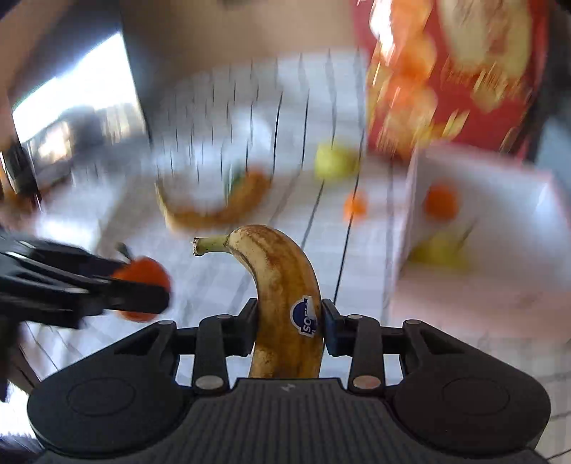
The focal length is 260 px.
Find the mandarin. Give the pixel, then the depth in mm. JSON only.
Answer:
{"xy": [141, 271], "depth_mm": 129}

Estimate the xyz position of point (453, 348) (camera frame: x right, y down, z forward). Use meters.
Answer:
(0.051, 0.035, 0.064)

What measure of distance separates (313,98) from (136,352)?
46.3 cm

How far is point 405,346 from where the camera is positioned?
7.5 centimetres

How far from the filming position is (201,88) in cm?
47.0

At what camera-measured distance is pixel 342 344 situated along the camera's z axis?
0.299ft

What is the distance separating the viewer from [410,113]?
0.985 feet

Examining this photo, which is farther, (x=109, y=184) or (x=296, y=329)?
(x=109, y=184)

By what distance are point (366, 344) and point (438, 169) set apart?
0.938 feet

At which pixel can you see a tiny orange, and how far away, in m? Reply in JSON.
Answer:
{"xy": [354, 207], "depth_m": 0.294}

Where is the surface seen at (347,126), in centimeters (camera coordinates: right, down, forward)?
(10.1, -17.3, 40.8)

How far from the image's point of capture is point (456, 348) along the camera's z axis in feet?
0.206

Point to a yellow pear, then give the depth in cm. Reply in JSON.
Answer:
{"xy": [439, 250], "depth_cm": 17.3}

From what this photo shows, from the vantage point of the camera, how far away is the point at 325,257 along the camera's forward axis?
27.6 cm

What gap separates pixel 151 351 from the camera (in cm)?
6.4

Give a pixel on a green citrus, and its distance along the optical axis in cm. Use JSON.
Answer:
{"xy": [335, 160], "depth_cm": 33.2}

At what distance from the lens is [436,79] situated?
248 mm

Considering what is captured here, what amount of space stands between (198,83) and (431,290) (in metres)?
0.536

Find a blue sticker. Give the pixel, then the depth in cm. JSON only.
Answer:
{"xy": [304, 317], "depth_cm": 11.5}

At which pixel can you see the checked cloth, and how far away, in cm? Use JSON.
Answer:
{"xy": [228, 286], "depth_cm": 27.4}

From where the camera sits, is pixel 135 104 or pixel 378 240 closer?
pixel 378 240

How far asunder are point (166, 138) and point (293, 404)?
0.590 m

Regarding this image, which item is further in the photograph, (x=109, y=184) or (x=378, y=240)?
(x=109, y=184)
